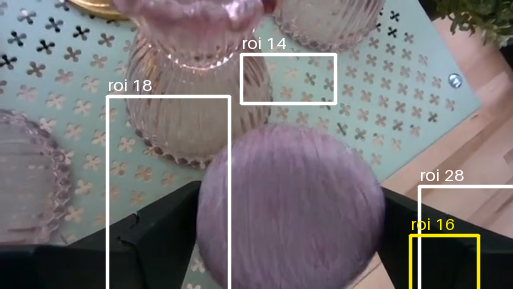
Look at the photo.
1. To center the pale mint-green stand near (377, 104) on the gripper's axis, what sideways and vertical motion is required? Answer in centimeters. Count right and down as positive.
[+5.6, -2.8]
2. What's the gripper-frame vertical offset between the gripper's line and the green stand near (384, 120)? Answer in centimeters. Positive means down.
-2.0
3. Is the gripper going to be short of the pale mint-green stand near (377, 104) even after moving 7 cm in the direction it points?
No.
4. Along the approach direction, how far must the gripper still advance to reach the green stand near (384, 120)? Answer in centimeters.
4.4
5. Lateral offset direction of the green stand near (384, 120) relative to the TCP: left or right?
right
